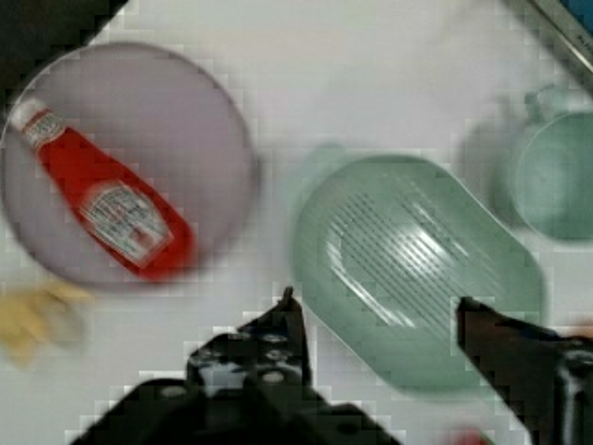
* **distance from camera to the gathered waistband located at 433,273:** No gathered waistband visible.
